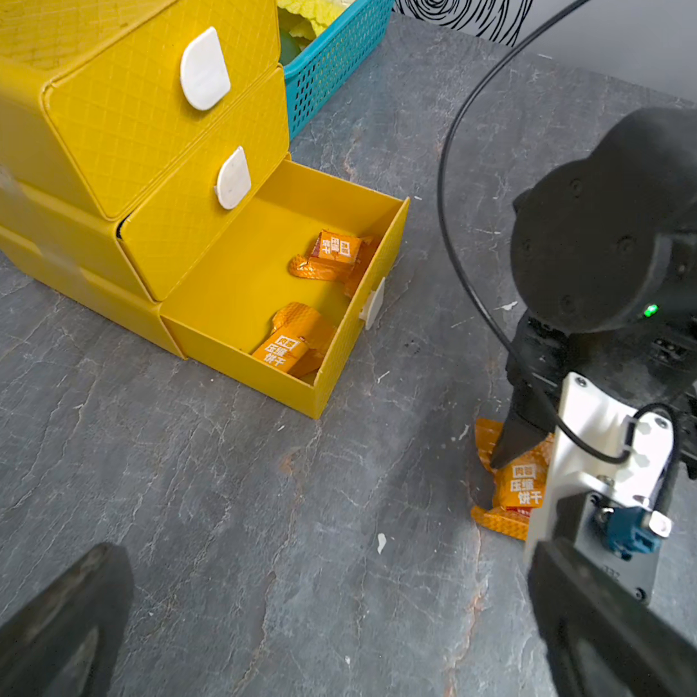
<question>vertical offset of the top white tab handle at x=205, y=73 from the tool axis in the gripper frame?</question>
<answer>Up 9.2 centimeters</answer>
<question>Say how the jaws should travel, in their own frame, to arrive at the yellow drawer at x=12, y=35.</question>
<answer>Left 15.7 centimeters, then up 10.7 centimeters, then forward 18.9 centimeters</answer>
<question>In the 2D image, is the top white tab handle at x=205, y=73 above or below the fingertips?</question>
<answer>Above</answer>
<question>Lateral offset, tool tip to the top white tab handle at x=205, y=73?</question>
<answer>Left 7.1 centimeters</answer>
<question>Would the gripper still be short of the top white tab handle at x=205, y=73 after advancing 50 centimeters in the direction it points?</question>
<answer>No</answer>
